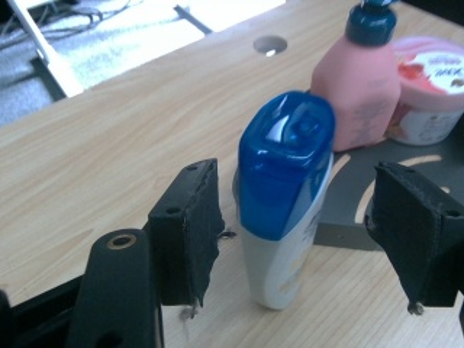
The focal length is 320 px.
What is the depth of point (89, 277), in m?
0.06
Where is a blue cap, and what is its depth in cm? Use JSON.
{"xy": [284, 199], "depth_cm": 12.5}
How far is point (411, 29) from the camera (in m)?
0.48
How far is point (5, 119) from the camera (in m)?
1.25
